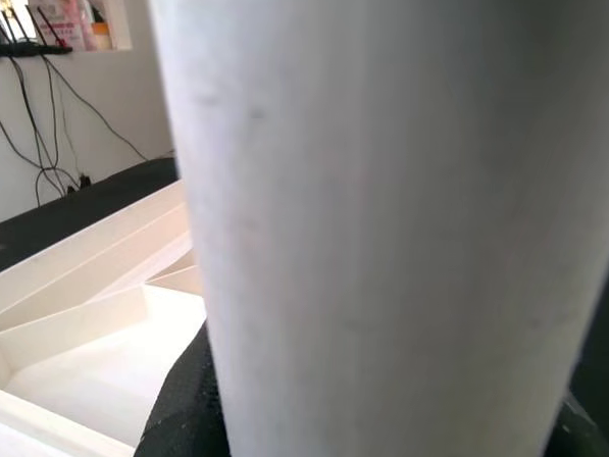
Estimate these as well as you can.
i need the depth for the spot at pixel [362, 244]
1.9 in
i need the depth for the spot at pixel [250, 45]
1.7 in
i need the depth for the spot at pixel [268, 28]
1.7 in
